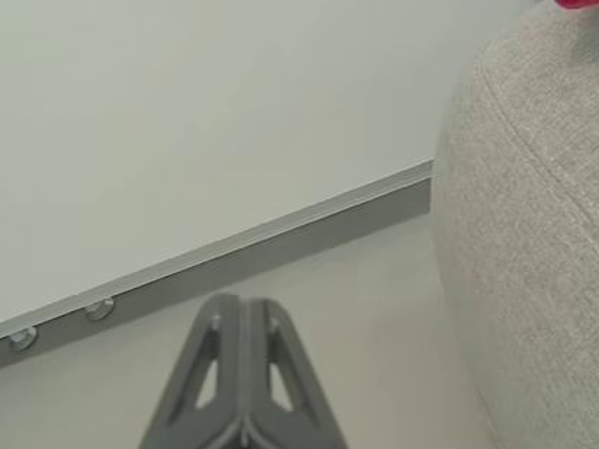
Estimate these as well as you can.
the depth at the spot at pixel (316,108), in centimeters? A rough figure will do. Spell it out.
Sixty-eight centimetres

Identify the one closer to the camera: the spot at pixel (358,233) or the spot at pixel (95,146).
The spot at pixel (95,146)

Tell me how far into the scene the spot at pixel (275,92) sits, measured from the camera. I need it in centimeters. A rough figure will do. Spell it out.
Sixty-seven centimetres

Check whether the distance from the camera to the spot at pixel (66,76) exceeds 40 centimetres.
Yes

